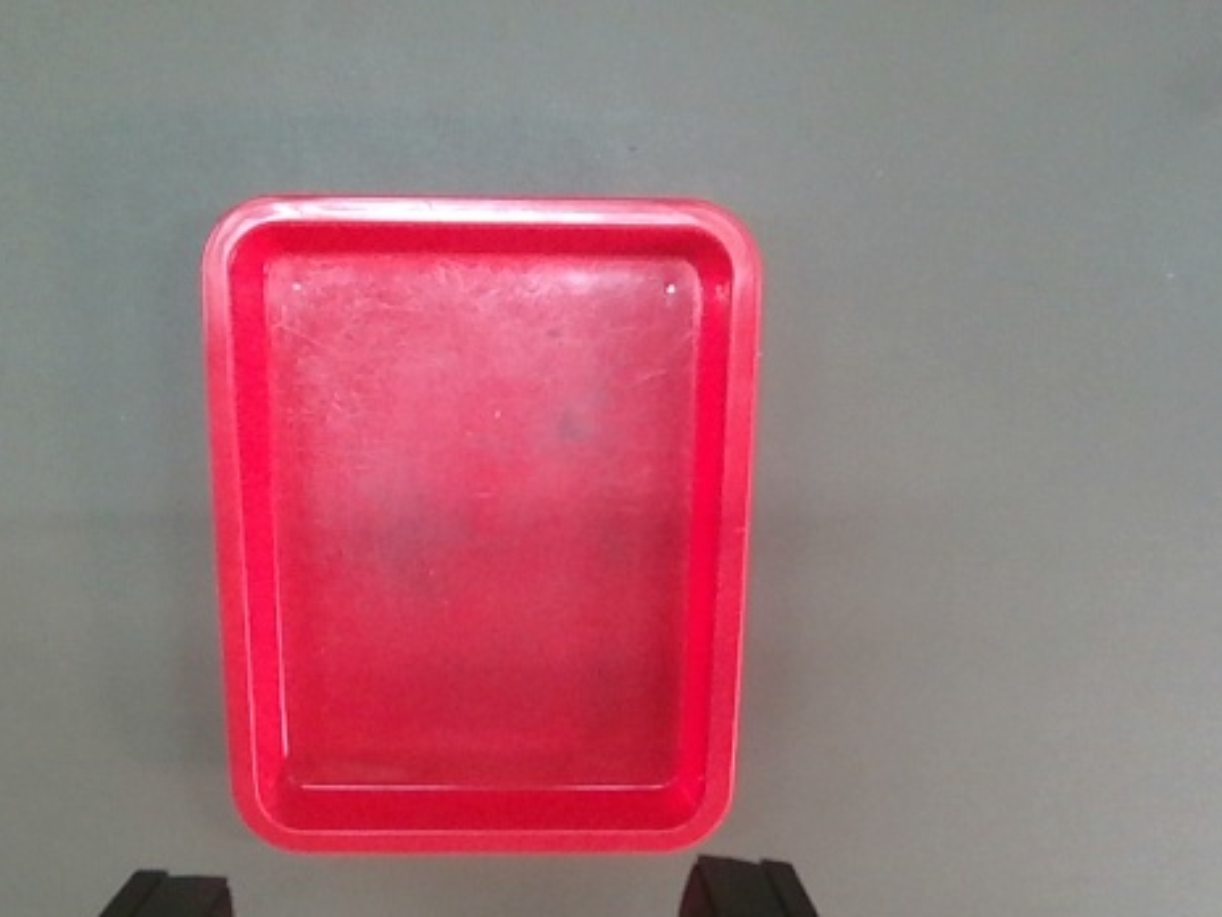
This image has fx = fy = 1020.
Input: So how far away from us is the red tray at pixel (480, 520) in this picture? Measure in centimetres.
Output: 53.3
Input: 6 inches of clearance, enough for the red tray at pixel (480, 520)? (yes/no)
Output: No
